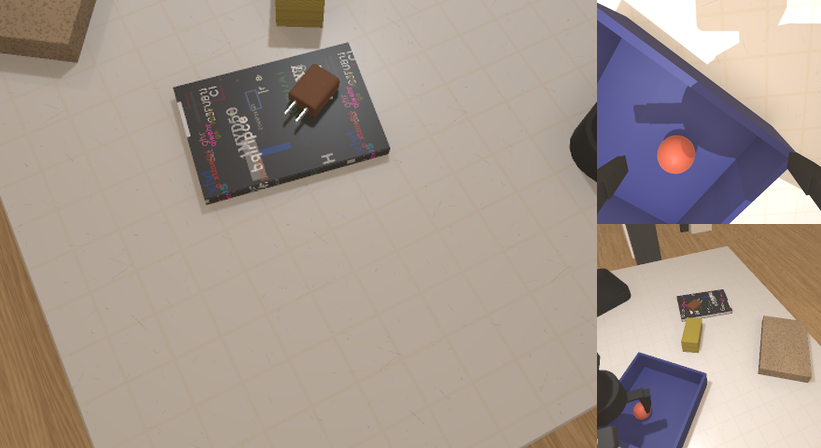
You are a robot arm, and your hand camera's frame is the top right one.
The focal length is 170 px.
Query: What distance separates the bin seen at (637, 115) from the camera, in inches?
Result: 7.4 in.
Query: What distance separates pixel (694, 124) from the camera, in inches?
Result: 7.5 in.
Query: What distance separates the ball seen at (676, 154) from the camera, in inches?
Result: 6.3 in.
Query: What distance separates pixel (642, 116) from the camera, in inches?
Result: 7.4 in.
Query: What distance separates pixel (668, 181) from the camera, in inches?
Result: 8.5 in.
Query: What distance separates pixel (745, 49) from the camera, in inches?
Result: 6.6 in.
